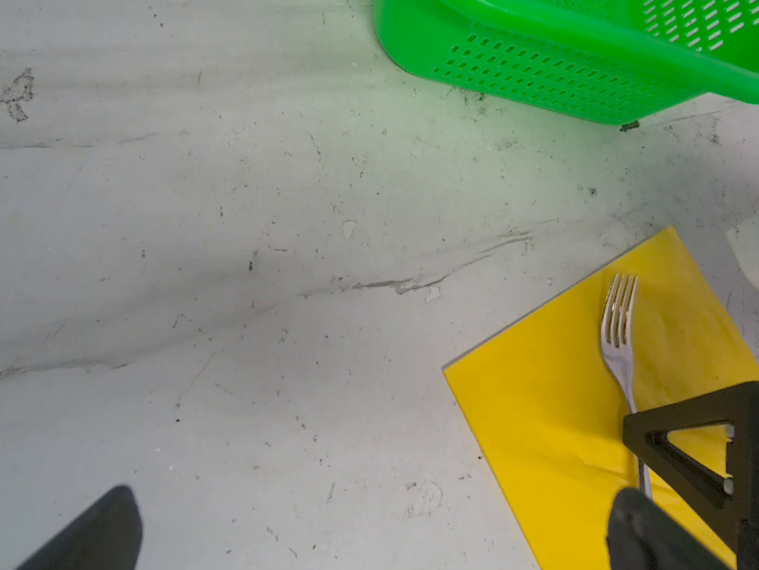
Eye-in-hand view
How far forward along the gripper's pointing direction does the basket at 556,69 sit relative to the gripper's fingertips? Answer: Around 204 mm forward.
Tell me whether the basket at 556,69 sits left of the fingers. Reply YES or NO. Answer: NO
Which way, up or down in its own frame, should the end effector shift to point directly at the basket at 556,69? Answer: You'd move up.
